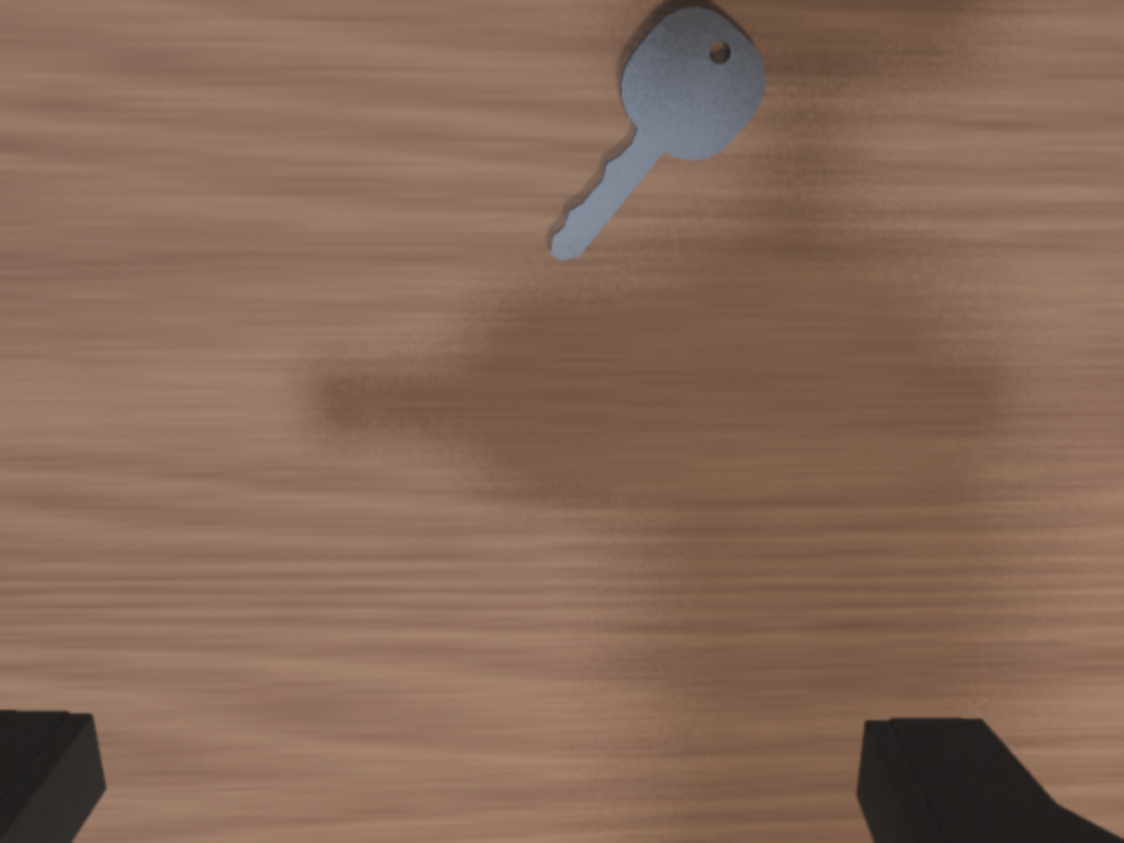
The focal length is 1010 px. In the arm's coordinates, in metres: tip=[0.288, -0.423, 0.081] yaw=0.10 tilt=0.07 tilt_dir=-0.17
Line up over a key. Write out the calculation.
Key: pixel (671, 111)
Spot straight below the gripper: (494, 393)
Offset right in the image: about 0.035 m
Offset up in the image: about 0.057 m
Image right, in the arm's axes = (cos(yaw), sin(yaw)) = (cos(0.10), sin(0.10)) = (0.995, 0.100)
Image up, in the arm's axes = (-sin(yaw), cos(yaw)) = (-0.100, 0.995)
Move = offset right * image right + offset up * image up = 0.035 * (0.995, 0.100) + 0.057 * (-0.100, 0.995) = (0.029, 0.060) m
New position = tip + move = (0.288, -0.423) + (0.029, 0.060) = (0.317, -0.363) m
Distance to move = sqrt(0.029^2 + 0.060^2) = 0.067 m
Lined up before moving (within 0.02 m)? 0.067 >= 0.02, so no
